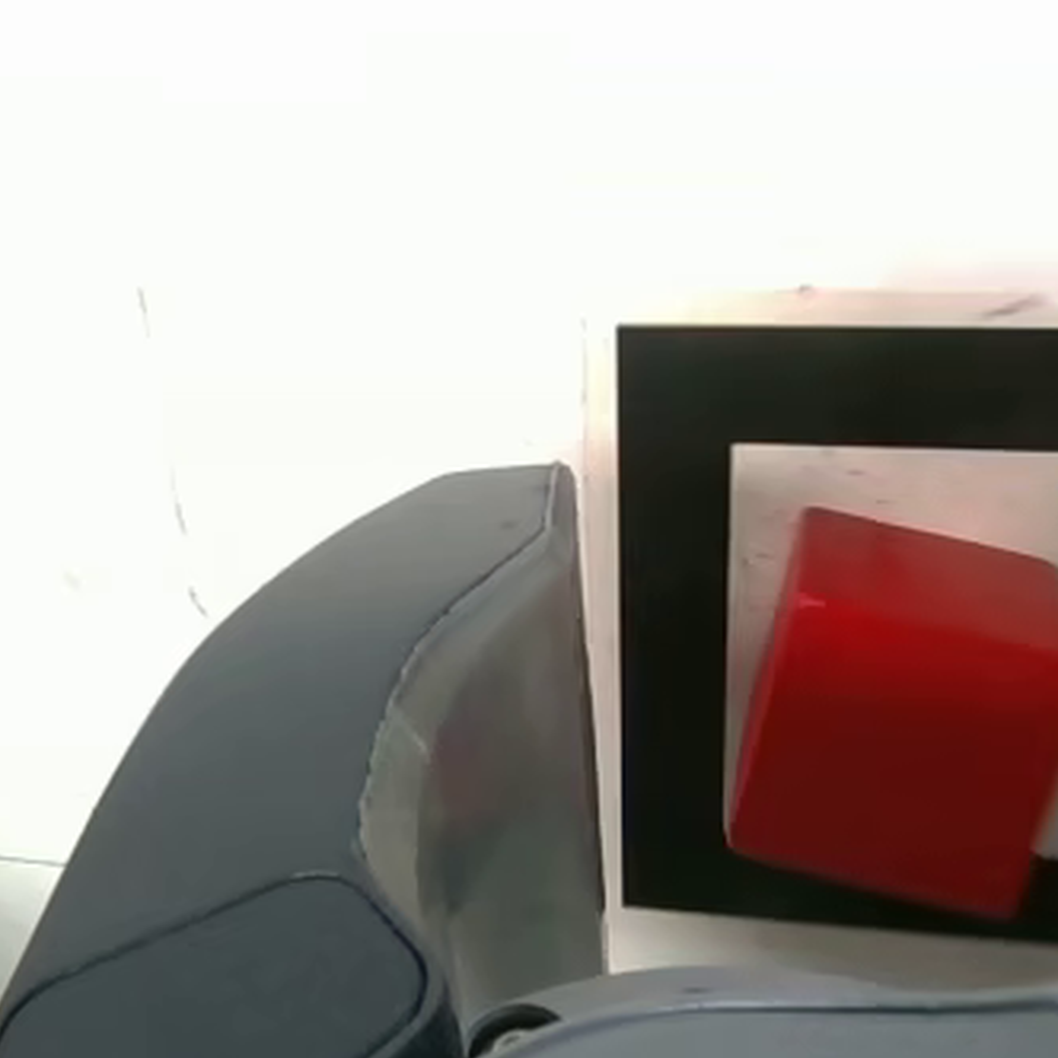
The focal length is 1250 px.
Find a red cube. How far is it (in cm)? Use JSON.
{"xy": [928, 686], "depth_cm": 16.5}
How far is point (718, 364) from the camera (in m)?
0.190
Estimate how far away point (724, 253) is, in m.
0.183
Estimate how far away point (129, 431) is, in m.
0.214
